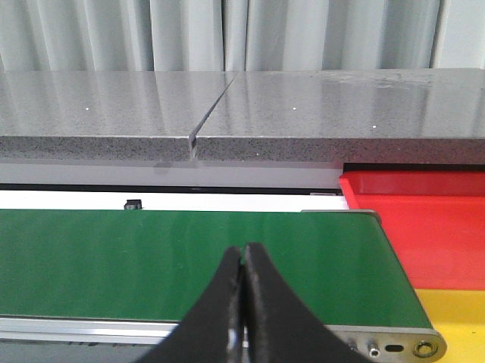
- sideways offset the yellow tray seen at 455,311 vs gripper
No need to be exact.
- Should be 7 inches to the right.
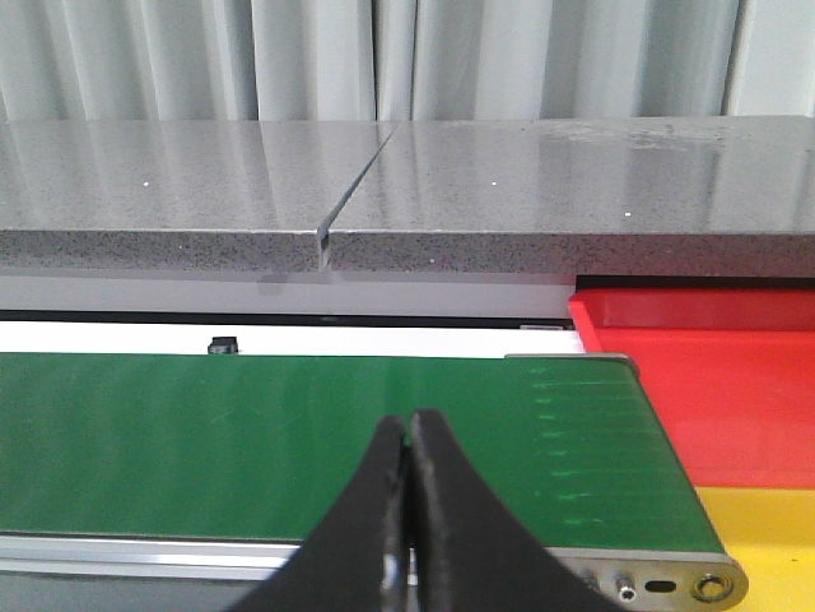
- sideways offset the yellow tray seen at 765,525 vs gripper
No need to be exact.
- Should be 7 inches to the right.
